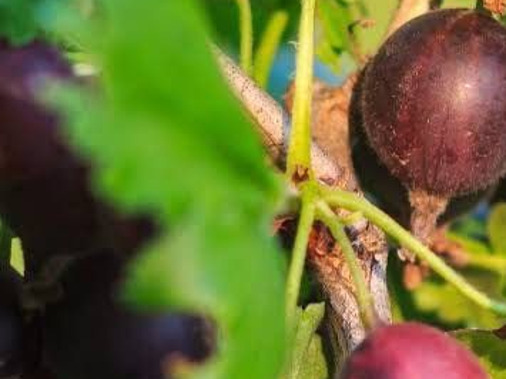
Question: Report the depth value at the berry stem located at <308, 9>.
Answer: The camera is separated from the berry stem located at <308, 9> by 16.1 centimeters.

